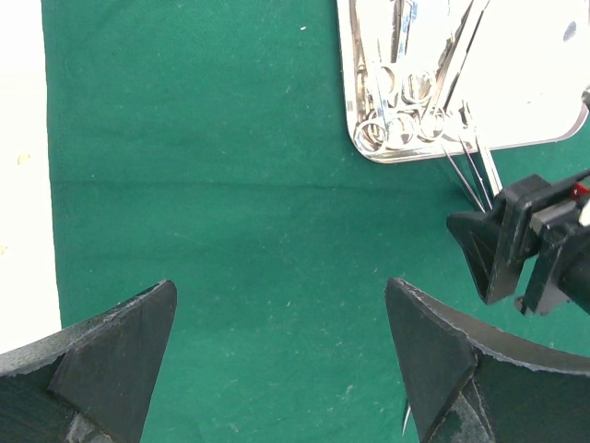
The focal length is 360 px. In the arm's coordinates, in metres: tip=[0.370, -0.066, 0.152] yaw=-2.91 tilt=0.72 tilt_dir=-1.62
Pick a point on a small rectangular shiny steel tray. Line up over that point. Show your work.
Small rectangular shiny steel tray: pixel (441, 74)
Going straight down, the gripper lands at: (245, 229)
Offset right in the picture ≈ 0.163 m
Offset up in the picture ≈ 0.127 m
Picture right, in the arm's axes = (cos(yaw), sin(yaw)) = (cos(-2.91), sin(-2.91)) = (-0.973, -0.230)
Picture up, in the arm's axes = (-sin(yaw), cos(yaw)) = (0.230, -0.973)
Move = offset right * picture right + offset up * picture up = 0.163 * (-0.973, -0.230) + 0.127 * (0.230, -0.973) = (-0.129, -0.161) m
New position = tip + move = (0.370, -0.066) + (-0.129, -0.161) = (0.241, -0.227) m
Distance to move = sqrt((-0.129)^2 + (-0.161)^2) = 0.206 m
Lined up before the move (within 0.02 m)? 0.206 >= 0.02, so no
